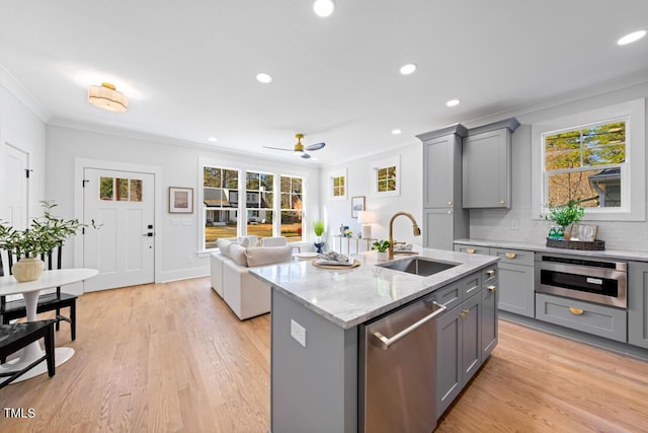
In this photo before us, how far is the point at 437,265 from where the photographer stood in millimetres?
2066

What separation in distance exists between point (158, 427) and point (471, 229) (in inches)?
165

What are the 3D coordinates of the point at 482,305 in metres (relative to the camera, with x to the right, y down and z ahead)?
(1.23, 0.69, 1.89)

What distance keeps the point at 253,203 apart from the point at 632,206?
19.8ft

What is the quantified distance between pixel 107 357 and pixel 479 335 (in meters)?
3.20

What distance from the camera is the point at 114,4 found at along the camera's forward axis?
1688 millimetres

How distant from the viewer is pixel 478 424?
1530mm

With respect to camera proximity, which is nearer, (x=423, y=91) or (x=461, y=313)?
(x=461, y=313)

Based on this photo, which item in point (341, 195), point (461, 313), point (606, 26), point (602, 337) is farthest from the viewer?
point (341, 195)

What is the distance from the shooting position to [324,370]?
1018 millimetres

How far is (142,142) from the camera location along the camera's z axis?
447 cm

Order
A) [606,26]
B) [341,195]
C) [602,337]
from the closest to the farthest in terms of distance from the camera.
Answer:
1. [606,26]
2. [602,337]
3. [341,195]

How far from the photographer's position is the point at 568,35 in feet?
6.52

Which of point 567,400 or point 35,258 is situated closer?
point 567,400

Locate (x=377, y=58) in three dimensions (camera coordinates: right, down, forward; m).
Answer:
(0.50, -1.47, 2.27)

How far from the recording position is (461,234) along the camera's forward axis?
11.9ft

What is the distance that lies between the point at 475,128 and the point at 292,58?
108 inches

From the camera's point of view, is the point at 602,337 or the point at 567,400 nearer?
the point at 567,400

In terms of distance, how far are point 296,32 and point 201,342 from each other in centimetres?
298

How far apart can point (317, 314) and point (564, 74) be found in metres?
3.47

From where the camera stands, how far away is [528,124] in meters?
3.25

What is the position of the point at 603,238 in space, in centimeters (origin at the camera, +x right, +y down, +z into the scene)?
(317, 25, 276)

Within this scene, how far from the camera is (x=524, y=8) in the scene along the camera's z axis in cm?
172
